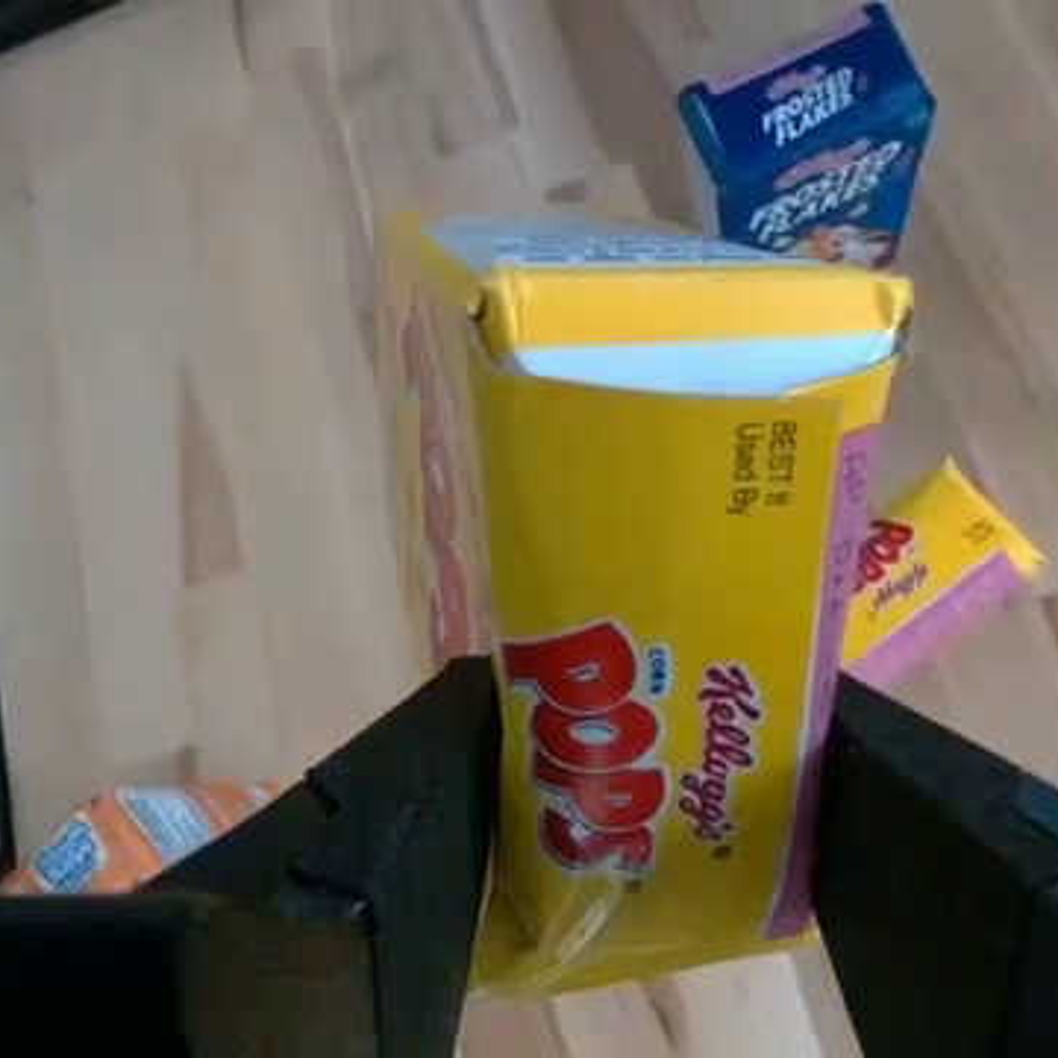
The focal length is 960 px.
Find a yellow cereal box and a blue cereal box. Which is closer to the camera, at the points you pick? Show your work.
Yellow cereal box: pixel (633, 368), depth ≈ 7.1 cm
Blue cereal box: pixel (809, 127), depth ≈ 29.7 cm
Comparison: 7.1 < 29.7
Answer: yellow cereal box
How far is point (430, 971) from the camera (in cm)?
7.4
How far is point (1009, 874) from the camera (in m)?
0.060
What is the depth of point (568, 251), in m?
0.085
